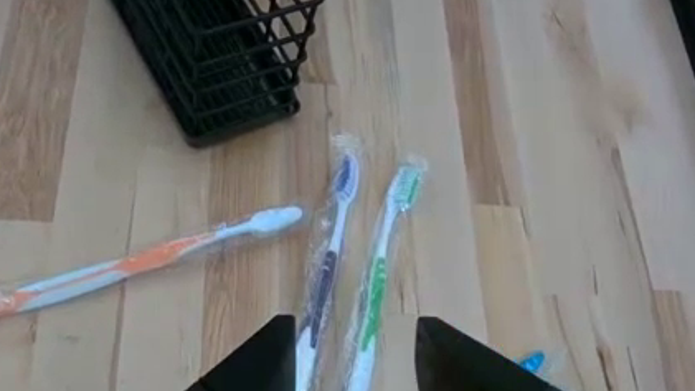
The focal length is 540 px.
How far past the fingertips, in the pointing direction, is the pale toothbrush at column 347, row 177? Reply in plain English.

9.5 inches in the pointing direction.

